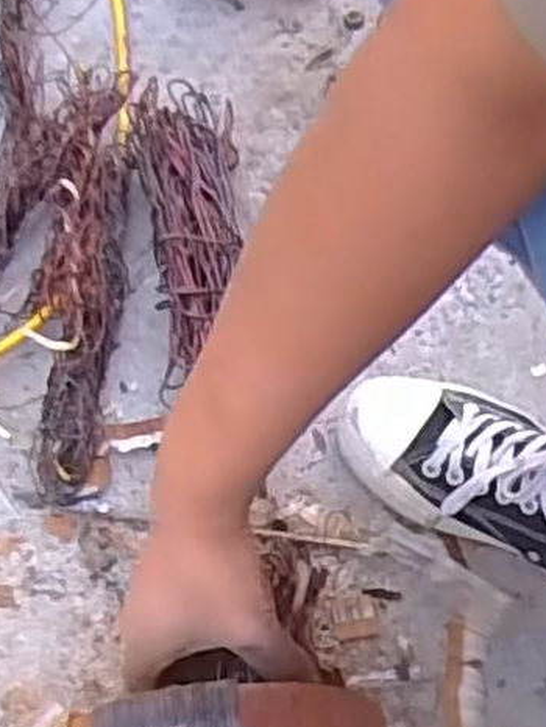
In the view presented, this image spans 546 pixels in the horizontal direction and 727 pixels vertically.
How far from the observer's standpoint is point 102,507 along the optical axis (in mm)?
613

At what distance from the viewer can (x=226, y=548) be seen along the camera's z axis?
41.6 cm

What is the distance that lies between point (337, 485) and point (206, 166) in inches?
9.83

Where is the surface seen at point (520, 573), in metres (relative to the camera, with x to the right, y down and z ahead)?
(0.154, 0.132, 0.602)

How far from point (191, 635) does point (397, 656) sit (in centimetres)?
18.9

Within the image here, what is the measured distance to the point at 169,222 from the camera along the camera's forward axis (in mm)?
647

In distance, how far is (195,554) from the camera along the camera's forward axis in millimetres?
411

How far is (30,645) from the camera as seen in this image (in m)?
0.560

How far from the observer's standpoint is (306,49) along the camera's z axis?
84.4cm

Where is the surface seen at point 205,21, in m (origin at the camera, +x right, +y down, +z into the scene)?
(-0.060, -0.291, 0.857)

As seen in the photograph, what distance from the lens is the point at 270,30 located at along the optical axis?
0.855 meters

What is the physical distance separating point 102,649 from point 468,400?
0.280 meters

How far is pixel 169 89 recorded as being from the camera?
745 mm

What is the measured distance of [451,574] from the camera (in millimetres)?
592

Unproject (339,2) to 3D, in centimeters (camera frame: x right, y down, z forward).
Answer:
(5.6, -31.1, 87.6)

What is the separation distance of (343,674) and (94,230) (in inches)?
13.12
